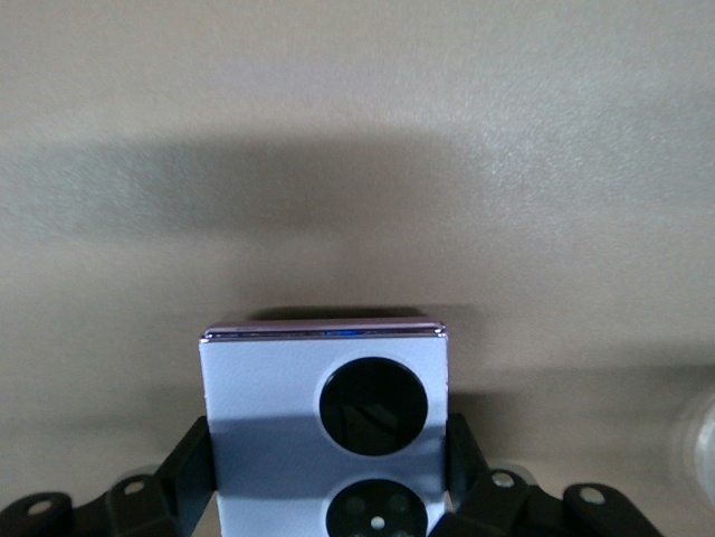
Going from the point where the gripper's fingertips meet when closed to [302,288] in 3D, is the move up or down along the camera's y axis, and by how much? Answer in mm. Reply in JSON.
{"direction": "up", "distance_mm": 54}

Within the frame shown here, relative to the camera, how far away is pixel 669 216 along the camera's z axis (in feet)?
0.433

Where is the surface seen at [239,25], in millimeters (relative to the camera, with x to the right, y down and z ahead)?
(-36, -73, 129)

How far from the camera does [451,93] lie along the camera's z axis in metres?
0.129

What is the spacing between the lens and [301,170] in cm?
13.7

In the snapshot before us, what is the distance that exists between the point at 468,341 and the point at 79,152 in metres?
0.144

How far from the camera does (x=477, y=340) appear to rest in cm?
14.6

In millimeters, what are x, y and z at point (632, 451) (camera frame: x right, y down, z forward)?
(96, 64, 151)

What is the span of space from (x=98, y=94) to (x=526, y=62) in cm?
13.2

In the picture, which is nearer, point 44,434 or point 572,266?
point 572,266

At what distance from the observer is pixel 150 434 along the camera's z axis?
16.4 centimetres

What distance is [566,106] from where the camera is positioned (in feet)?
0.417

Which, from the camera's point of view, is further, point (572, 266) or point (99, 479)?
point (99, 479)

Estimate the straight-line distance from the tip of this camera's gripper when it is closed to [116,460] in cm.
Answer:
8.6

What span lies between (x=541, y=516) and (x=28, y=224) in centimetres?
18.0

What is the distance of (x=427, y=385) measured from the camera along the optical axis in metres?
0.128

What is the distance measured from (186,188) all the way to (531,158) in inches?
4.32

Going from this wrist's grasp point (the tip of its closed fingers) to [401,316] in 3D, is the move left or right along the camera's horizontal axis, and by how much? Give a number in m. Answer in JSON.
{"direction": "right", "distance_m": 0.025}

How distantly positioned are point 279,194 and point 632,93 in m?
0.110

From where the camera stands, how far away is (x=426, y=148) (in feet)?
0.436

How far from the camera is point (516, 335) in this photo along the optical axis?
14.4 centimetres

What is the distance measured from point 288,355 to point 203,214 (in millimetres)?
55

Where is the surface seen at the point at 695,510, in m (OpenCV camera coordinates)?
(0.120, 0.086, 0.155)

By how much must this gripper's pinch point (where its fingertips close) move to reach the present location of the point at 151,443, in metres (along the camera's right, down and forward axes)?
(-0.069, 0.007, 0.001)

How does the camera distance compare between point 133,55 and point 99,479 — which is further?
point 99,479
